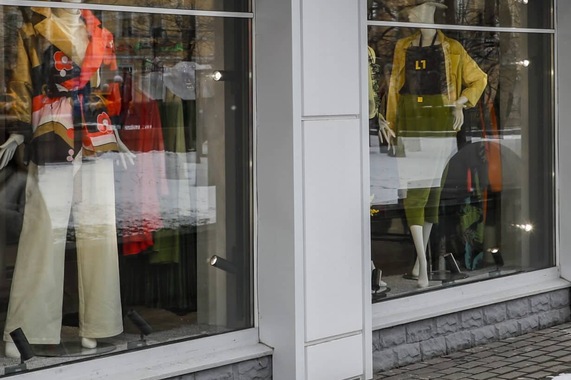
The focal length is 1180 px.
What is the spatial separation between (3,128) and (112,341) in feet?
4.37

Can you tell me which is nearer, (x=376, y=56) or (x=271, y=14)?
(x=271, y=14)

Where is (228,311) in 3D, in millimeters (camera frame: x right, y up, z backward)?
(-349, -740, -7126)

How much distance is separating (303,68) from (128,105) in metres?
1.04

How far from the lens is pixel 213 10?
7.01 m

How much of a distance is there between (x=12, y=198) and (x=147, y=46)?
4.02ft

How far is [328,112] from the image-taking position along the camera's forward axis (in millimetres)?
7107

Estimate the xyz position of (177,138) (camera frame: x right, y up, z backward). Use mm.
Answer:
(-637, 306, -6965)

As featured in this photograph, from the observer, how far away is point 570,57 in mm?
9563

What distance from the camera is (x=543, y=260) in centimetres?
971

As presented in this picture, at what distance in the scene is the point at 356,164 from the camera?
7.35 metres

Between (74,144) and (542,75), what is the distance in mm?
4620

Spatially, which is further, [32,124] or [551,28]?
[551,28]

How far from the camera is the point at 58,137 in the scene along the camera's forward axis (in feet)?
21.0

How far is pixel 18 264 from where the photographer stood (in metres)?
6.24

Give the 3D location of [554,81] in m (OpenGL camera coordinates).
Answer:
(2.20, 0.89, -9.65)

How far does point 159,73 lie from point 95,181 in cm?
77

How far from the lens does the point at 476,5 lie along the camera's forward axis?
9.16m

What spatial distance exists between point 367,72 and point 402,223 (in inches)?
60.6

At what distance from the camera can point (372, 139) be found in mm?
8217

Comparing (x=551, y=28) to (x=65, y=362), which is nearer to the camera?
(x=65, y=362)
